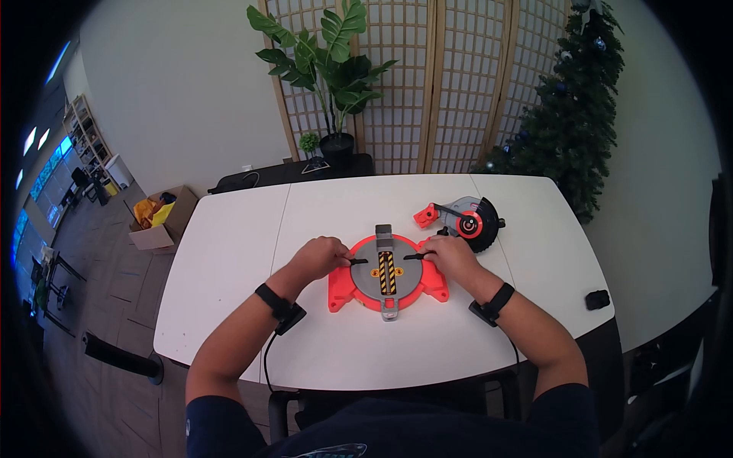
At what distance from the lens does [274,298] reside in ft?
1.12

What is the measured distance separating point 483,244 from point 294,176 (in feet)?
3.34

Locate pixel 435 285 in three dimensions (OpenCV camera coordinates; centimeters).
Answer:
(13.5, 11.0, 47.2)

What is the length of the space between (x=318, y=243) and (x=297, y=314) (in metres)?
0.14

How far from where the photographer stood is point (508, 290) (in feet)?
1.16

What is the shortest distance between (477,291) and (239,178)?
4.669ft

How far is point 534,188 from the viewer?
2.320 ft

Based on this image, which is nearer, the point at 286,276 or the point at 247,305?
the point at 247,305

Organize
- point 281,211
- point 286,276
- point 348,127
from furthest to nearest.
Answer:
point 348,127
point 281,211
point 286,276

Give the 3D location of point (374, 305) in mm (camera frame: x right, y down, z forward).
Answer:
(6, 147, 458)

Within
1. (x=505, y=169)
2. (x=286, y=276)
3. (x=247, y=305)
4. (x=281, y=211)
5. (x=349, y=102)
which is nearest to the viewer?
(x=247, y=305)

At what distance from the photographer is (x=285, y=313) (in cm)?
35.6

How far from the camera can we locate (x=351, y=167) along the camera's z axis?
1.25 m

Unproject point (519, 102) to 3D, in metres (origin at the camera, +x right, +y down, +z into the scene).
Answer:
(0.887, -0.785, 1.035)

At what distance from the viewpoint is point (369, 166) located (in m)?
1.33

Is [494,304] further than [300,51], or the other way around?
[300,51]

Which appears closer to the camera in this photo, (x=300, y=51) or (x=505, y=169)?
(x=300, y=51)

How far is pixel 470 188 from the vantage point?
68.6cm

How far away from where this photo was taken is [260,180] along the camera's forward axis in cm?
121.1

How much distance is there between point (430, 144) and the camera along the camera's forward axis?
1.29m

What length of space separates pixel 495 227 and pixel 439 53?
945 millimetres

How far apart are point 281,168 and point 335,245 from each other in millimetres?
1042

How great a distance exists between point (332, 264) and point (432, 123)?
3.581 feet
